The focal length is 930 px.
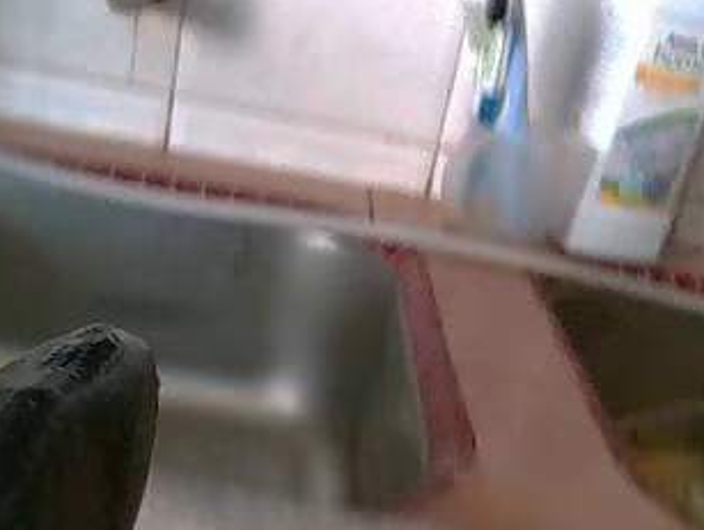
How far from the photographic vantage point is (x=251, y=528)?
0.818 feet

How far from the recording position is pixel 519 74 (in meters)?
0.515

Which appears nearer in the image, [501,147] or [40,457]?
[40,457]

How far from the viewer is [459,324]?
45.6 cm

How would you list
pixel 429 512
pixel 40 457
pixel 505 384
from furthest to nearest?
pixel 505 384 > pixel 429 512 > pixel 40 457

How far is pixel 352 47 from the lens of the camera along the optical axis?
60.0 cm

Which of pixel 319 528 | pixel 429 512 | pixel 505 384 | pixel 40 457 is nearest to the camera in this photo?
pixel 40 457

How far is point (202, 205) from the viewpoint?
1.802 feet

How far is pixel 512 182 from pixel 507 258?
44mm

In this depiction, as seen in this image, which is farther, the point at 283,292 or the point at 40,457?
the point at 283,292

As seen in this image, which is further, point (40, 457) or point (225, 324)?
point (225, 324)

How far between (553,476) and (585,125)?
293mm

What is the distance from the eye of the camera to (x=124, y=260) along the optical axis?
562 millimetres

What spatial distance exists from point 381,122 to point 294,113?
5.8 cm

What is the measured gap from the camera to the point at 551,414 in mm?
389

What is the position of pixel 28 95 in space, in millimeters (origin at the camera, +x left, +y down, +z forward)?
(207, -109, 608)

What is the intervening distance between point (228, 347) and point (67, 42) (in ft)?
0.713

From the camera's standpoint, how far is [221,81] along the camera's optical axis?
60.7 cm

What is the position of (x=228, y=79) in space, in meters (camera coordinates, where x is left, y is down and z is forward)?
(0.079, -0.120, 0.606)

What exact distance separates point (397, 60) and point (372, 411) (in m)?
0.245

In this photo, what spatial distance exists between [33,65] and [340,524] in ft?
1.443

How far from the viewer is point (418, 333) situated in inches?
17.60

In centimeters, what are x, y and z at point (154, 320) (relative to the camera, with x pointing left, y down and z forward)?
(12.2, 3.4, 57.8)
